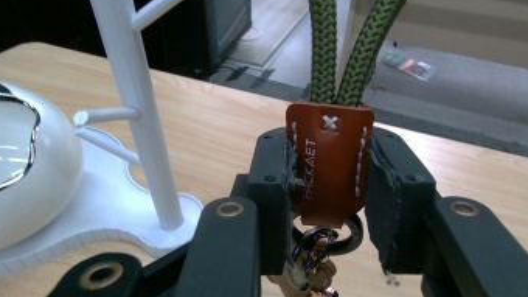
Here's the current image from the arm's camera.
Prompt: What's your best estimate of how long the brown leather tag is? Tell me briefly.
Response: around 3.5 cm

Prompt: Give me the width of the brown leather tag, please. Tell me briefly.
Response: Around 1.9 cm, I'd say.

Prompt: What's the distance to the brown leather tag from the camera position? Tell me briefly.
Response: I'd say 9.1 cm.

